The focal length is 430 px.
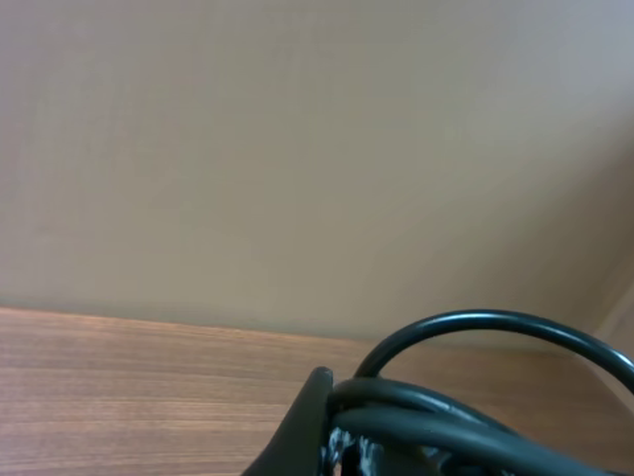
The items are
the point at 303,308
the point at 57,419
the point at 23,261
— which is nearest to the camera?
the point at 57,419

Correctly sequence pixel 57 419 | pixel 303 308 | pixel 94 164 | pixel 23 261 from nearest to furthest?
pixel 57 419 < pixel 94 164 < pixel 23 261 < pixel 303 308

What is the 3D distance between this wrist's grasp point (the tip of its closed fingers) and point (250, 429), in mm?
480

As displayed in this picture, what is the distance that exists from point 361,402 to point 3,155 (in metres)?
0.568

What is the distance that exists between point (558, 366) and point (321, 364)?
0.534 meters

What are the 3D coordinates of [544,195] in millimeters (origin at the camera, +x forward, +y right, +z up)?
(677, 376, 71)

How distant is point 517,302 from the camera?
0.790 meters

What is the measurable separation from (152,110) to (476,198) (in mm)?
470

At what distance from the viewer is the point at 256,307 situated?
0.676 meters

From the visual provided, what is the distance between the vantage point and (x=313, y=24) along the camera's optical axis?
1.615 ft

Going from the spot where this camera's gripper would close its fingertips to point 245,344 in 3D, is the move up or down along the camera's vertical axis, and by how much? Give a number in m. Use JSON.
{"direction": "down", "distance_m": 0.125}

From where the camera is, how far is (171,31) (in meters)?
0.472

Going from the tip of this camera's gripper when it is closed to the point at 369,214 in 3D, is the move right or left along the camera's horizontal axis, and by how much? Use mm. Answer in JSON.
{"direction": "right", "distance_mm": 72}

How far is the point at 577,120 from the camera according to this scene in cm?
62.0

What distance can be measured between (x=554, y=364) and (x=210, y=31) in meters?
0.869

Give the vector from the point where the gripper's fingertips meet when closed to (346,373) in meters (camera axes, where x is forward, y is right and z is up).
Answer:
(0.563, 0.040, -0.175)

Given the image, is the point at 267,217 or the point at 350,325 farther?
the point at 350,325

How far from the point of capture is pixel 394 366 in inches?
27.61

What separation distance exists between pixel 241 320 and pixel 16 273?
299 mm

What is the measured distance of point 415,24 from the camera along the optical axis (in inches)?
20.12

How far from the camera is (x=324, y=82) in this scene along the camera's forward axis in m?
0.527

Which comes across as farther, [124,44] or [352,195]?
[352,195]

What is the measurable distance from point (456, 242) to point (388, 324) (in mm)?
187

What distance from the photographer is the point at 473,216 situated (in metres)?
0.669

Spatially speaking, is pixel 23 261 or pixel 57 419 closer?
pixel 57 419

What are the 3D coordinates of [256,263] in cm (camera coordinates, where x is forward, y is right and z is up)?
(63.7, -8.7, -3.8)

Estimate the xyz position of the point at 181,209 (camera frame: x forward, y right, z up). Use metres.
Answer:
(0.574, -0.176, 0.037)
